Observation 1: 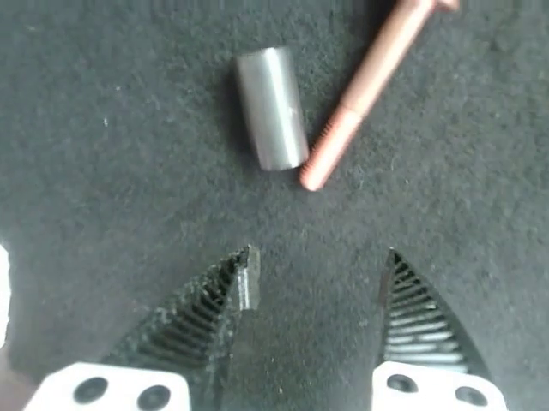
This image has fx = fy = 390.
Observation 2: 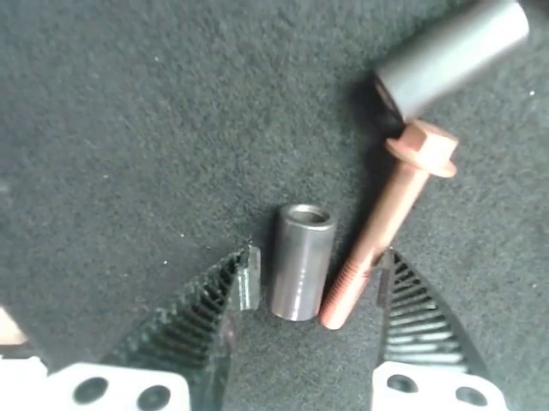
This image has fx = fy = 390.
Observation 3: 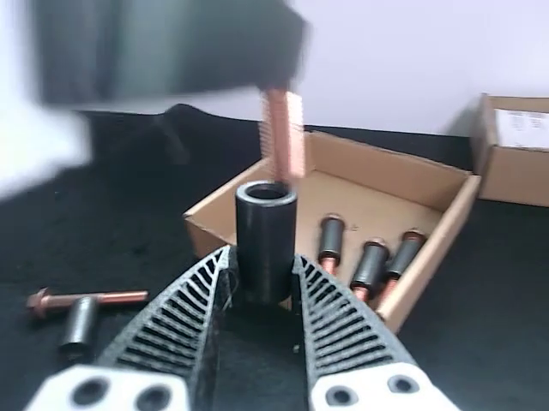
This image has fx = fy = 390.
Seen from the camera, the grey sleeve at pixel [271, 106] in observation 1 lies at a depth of 12.5cm.
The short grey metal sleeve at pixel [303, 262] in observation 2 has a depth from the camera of 12.8cm.
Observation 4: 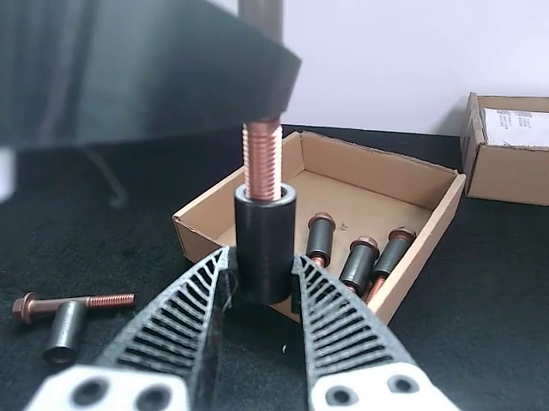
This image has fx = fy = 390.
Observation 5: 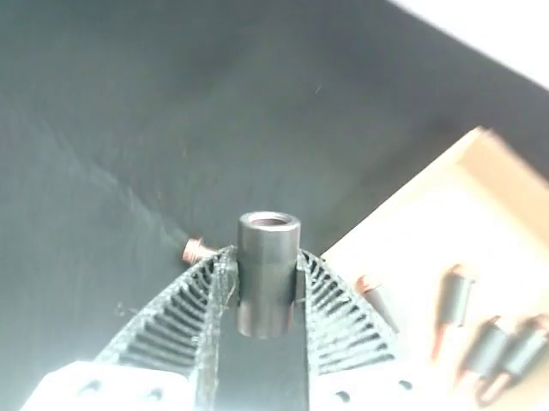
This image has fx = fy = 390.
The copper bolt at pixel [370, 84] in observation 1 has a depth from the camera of 12.8cm.
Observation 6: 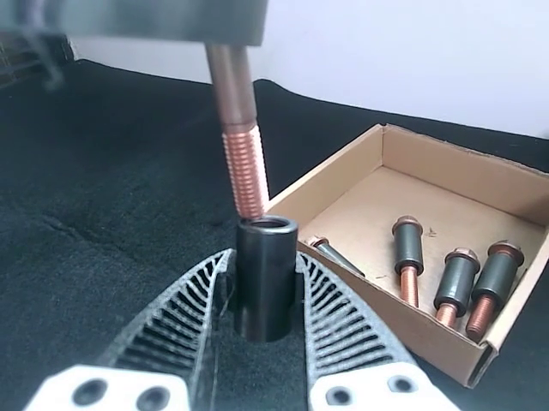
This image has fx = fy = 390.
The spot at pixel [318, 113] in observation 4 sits 45.6cm from the camera.
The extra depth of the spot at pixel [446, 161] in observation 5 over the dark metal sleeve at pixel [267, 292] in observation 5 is 17.5cm.
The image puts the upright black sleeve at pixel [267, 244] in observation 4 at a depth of 11.7cm.
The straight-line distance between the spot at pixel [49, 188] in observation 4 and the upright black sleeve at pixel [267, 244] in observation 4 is 36.0cm.
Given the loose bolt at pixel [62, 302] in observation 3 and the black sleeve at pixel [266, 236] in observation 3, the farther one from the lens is the loose bolt.
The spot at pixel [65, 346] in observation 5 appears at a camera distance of 29.2cm.
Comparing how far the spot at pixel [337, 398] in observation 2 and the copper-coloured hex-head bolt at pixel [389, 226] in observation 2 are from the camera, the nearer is the copper-coloured hex-head bolt at pixel [389, 226] in observation 2.
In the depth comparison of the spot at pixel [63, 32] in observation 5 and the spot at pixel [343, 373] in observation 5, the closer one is the spot at pixel [343, 373] in observation 5.
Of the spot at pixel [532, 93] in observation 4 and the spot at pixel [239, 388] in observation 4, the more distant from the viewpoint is the spot at pixel [532, 93] in observation 4.
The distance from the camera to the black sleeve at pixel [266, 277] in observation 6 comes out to 11.9cm.
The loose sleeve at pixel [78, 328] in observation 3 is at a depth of 23.8cm.
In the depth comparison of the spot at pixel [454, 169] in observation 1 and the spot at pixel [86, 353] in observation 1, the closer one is the spot at pixel [454, 169] in observation 1.
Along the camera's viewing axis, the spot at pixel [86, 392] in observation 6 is 7.3cm out.
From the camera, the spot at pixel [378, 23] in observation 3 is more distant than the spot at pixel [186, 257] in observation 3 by 7.7cm.
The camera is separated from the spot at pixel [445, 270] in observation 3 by 27.3cm.
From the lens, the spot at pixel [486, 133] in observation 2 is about 12.6cm away.
